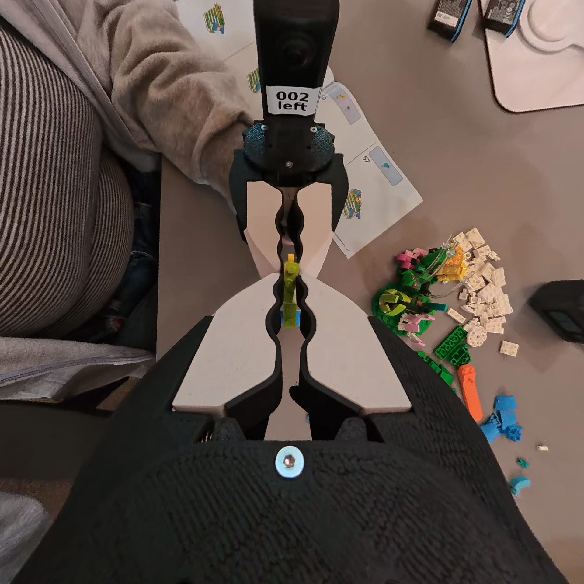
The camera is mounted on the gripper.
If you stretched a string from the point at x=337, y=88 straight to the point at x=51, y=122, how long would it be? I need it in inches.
Best guess: 12.2in.

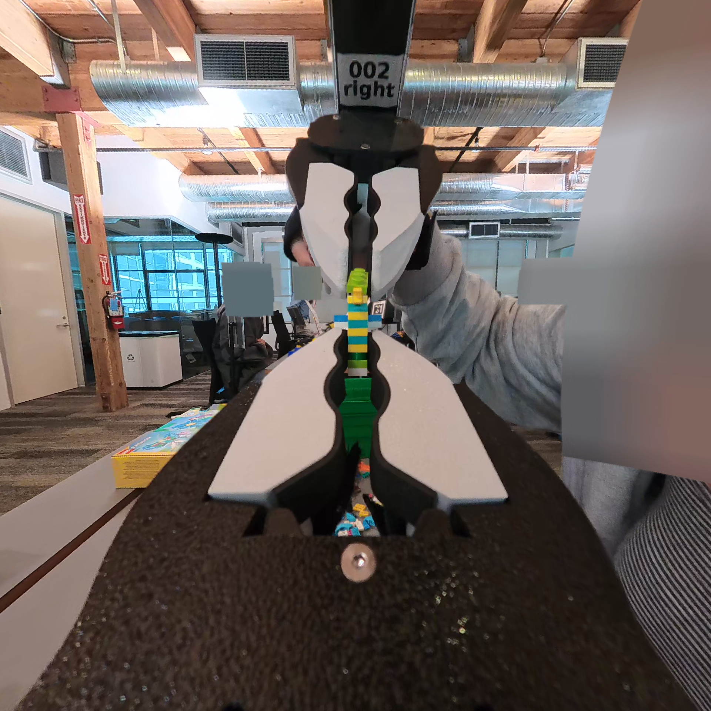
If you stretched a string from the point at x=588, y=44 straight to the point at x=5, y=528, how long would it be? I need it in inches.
Best guess: 143.8in.

